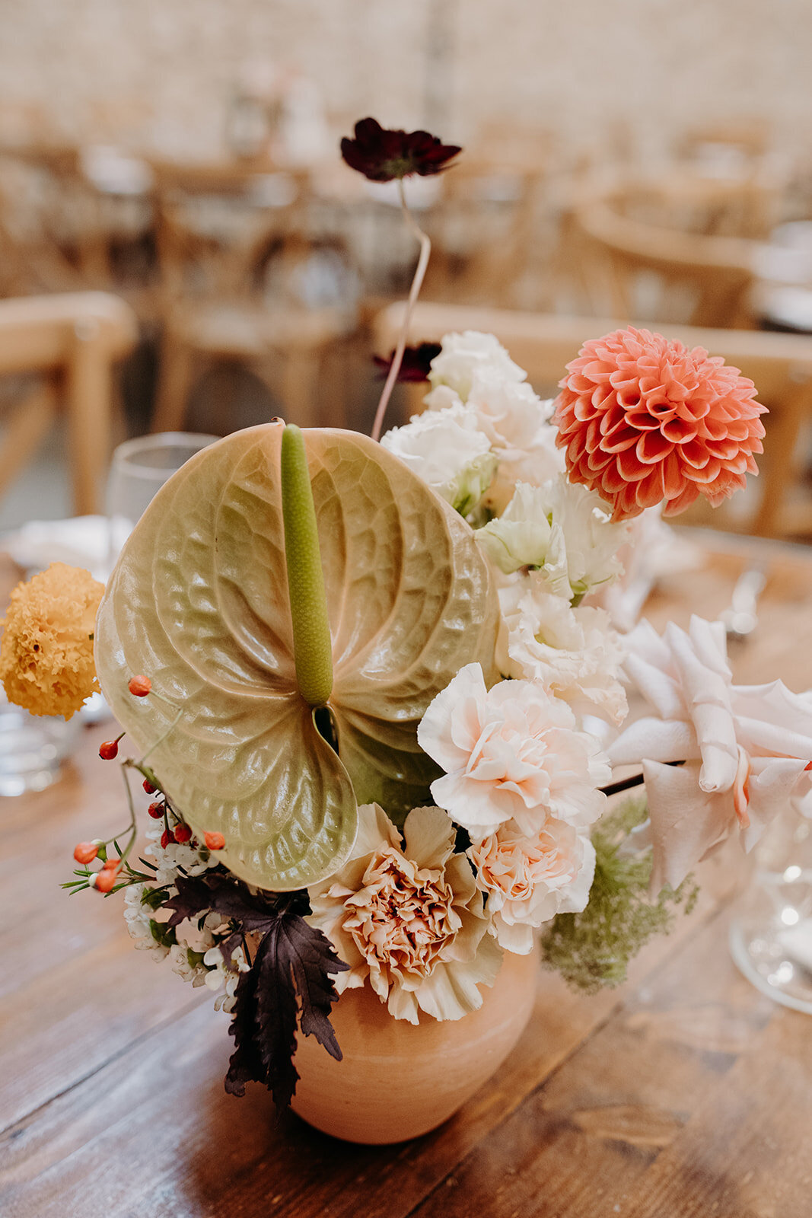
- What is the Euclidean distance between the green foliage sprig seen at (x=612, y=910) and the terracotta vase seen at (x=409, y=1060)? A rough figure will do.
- Roughly 13 cm in a straight line.
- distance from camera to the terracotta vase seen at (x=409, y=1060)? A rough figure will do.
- Somewhere near 61 cm.
